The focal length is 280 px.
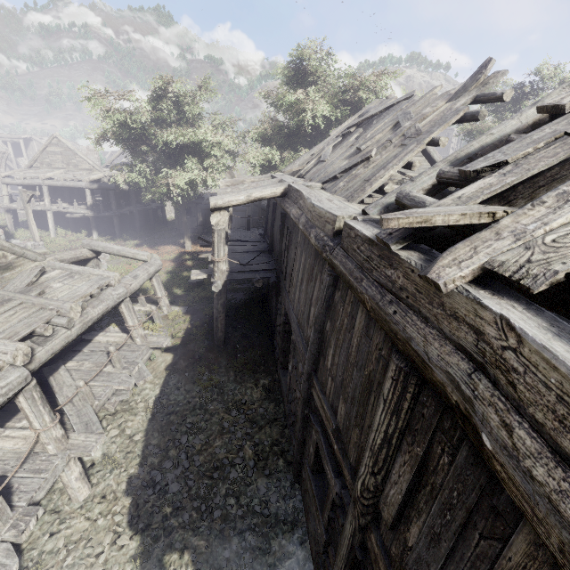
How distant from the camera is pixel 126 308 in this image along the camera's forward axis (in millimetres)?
9578

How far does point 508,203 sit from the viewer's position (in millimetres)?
2520

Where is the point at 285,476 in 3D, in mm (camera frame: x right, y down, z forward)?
(12, 5061, 7516)

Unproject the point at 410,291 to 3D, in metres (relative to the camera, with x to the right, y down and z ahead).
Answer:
(1.16, 0.06, 2.64)

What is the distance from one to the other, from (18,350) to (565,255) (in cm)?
792

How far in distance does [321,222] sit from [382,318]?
2877 millimetres

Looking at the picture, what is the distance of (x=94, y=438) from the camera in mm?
6605

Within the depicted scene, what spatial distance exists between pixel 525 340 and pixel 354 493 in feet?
9.62

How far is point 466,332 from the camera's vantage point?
201 centimetres

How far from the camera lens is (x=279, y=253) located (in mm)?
9508

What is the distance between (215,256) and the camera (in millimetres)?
9219

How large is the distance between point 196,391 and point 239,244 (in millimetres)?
6493

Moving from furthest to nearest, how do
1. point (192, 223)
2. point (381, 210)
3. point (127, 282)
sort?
point (192, 223), point (127, 282), point (381, 210)

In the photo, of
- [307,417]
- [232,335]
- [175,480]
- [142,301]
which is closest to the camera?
[307,417]

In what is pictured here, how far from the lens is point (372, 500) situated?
10.4 ft

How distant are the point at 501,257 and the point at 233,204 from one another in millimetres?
7547

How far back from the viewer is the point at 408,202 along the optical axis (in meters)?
3.53

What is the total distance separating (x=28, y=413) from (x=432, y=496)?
738cm

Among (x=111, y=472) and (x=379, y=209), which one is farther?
(x=111, y=472)

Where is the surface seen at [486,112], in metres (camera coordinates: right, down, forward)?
(4.21, -3.60, 5.95)

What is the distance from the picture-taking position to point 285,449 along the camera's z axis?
8141mm

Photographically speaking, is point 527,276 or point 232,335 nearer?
point 527,276

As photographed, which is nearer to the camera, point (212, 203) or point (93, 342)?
point (212, 203)
